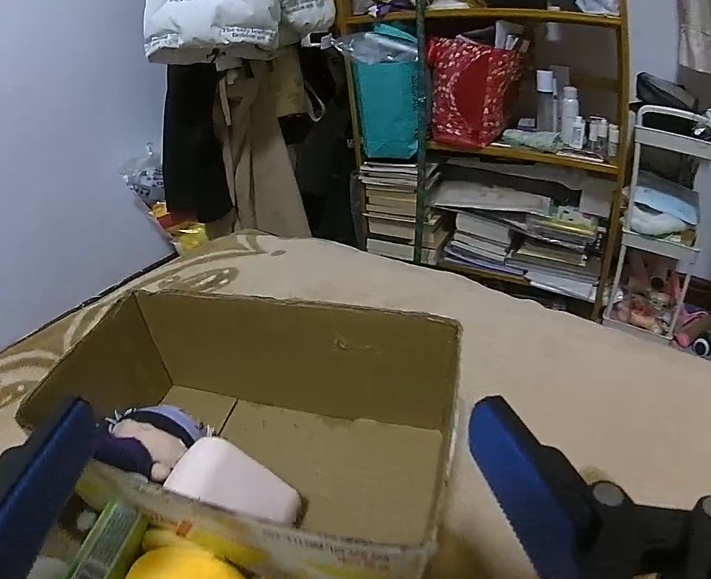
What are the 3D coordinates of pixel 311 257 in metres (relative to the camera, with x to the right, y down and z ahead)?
(-0.059, -0.043, 0.600)

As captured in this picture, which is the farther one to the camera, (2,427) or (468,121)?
(468,121)

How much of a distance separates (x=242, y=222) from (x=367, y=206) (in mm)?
364

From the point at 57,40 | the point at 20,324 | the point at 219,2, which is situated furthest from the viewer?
the point at 20,324

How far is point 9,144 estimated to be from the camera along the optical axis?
868mm

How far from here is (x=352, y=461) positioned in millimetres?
307

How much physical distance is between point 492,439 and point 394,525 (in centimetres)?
20.2

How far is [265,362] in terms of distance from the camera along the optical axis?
321 mm

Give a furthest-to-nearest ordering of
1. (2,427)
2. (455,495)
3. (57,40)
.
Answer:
(57,40), (2,427), (455,495)

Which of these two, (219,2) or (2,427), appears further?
(219,2)

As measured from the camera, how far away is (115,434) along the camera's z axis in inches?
10.03

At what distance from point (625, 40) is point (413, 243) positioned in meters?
0.723

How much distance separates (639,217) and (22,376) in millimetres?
1124

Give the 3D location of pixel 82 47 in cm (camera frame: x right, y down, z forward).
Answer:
(-74.2, -68.6, 94.1)

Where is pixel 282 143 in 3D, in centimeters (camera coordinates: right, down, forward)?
(-18.9, -39.1, 114.0)

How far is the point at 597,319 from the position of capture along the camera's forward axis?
1008 mm

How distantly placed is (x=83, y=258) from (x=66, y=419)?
130.5cm

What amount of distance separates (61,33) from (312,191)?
869mm

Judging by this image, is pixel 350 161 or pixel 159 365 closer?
pixel 159 365

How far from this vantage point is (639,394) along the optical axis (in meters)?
0.340

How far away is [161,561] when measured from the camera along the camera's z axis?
19.9 cm

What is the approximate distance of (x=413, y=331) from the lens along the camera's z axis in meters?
0.273

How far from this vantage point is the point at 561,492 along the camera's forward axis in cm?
7.3
